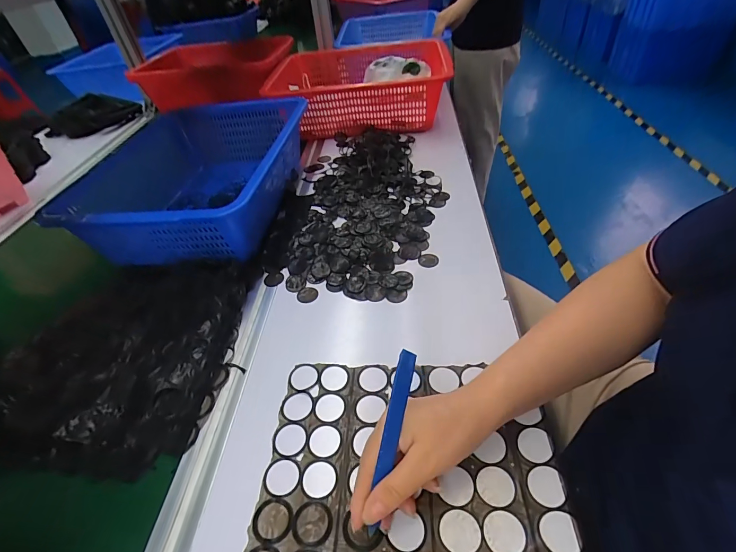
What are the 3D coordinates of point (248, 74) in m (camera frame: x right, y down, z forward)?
(-0.287, -0.485, 0.888)

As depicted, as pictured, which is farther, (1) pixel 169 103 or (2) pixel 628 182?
(2) pixel 628 182

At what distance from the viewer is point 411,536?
0.28 m

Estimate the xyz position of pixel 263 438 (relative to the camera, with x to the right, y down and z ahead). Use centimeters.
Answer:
(-10.0, 15.6, 34.7)

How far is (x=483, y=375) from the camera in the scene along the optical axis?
0.994ft

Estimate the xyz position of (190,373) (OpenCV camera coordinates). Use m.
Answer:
(-0.200, 0.110, 0.411)

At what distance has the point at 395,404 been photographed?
0.869 feet

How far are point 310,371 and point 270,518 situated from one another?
13.8 centimetres

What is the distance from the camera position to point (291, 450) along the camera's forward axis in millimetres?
337

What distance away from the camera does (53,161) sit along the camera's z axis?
87.2 cm

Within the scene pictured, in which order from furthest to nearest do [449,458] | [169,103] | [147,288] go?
[169,103] → [147,288] → [449,458]

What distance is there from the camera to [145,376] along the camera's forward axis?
1.326 ft

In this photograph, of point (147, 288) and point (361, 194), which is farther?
point (361, 194)

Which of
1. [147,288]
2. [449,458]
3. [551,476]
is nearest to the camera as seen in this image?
[449,458]

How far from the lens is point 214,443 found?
0.35 meters

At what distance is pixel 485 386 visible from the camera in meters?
0.29

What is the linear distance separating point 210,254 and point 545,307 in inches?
20.81

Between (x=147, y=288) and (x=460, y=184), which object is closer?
(x=147, y=288)

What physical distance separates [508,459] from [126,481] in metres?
0.35

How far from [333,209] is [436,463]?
443 mm

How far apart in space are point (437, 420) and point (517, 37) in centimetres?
147.2

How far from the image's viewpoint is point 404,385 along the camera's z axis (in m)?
0.27

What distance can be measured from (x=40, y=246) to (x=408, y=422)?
880 mm
